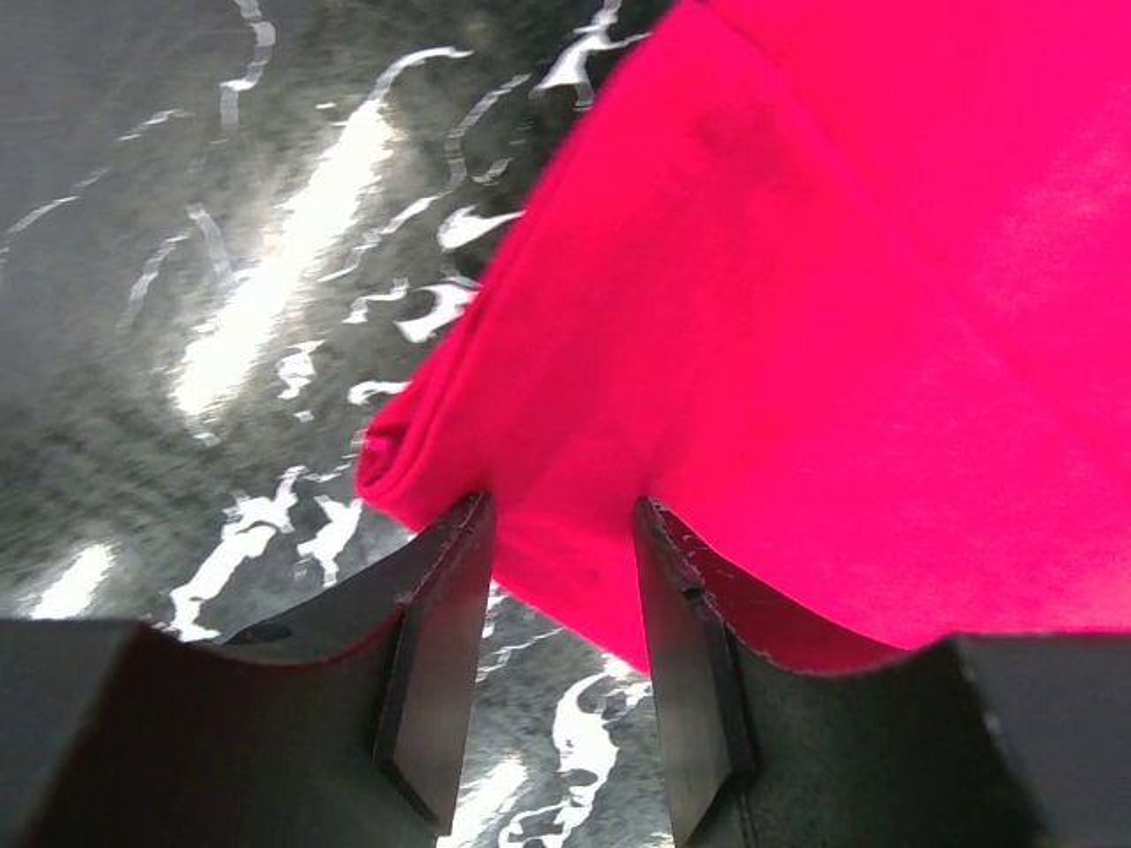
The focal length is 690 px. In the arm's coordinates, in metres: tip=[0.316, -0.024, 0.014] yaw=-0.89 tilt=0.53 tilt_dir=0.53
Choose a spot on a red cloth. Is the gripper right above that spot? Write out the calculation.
Red cloth: at (806, 295)
Where the gripper would land: (556, 501)
Offset right in the image: about 0.053 m
Offset up in the image: about 0.047 m
Image right, in the arm's axes = (cos(yaw), sin(yaw)) = (cos(-0.89), sin(-0.89)) = (0.629, -0.777)
Image up, in the arm's axes = (-sin(yaw), cos(yaw)) = (0.777, 0.629)
Move = offset right * image right + offset up * image up = 0.053 * (0.629, -0.777) + 0.047 * (0.777, 0.629) = (0.070, -0.012) m
Target = tip + move = (0.316, -0.024) + (0.070, -0.012) = (0.386, -0.036) m
Length of the move = sqrt(0.070^2 + (-0.012)^2) = 0.071 m
Lined up (within 0.02 m)? 0.071 >= 0.02, so no
